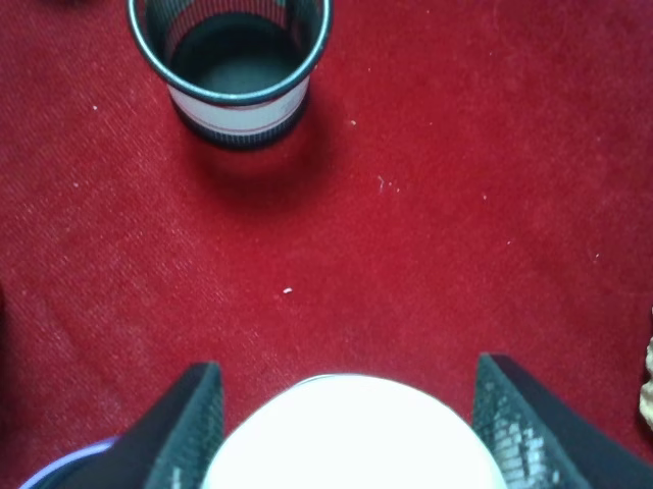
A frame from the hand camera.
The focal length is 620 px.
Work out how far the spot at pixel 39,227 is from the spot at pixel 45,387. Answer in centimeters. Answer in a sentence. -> In the real scene, the spot at pixel 39,227 and the spot at pixel 45,387 are separated by 8.9 centimetres, point to point.
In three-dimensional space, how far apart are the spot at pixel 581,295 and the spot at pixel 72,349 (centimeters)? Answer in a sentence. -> The Euclidean distance from the spot at pixel 581,295 to the spot at pixel 72,349 measures 30.0 centimetres.
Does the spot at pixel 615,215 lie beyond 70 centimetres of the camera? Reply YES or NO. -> NO
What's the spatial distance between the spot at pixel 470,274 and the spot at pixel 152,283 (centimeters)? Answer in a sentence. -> Measured in 3D, the distance from the spot at pixel 470,274 to the spot at pixel 152,283 is 18.8 centimetres.
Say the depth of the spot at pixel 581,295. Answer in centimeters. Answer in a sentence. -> The z-distance from the camera to the spot at pixel 581,295 is 38.4 centimetres.
